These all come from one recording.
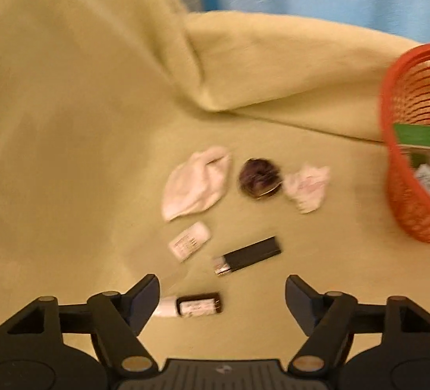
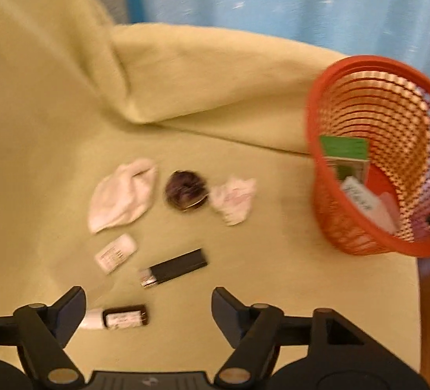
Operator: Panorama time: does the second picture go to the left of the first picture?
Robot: no
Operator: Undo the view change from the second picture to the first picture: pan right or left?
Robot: right
